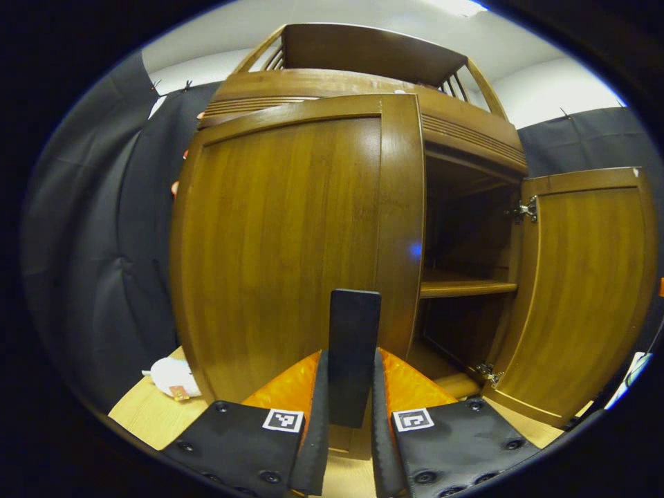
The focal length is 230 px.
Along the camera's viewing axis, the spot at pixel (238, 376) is 0.218 metres out.
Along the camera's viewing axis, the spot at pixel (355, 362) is 0.131 metres out.
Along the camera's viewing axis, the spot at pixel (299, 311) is 0.190 metres out.
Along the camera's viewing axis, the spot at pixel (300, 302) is 0.190 metres out.
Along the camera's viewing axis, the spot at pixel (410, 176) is 0.160 metres out.
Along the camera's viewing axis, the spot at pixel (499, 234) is 0.354 metres out.
